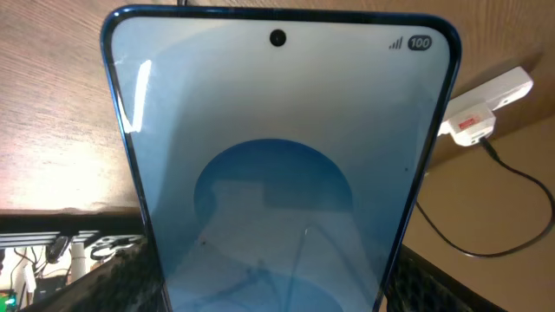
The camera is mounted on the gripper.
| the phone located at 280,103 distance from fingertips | 0.055 meters |
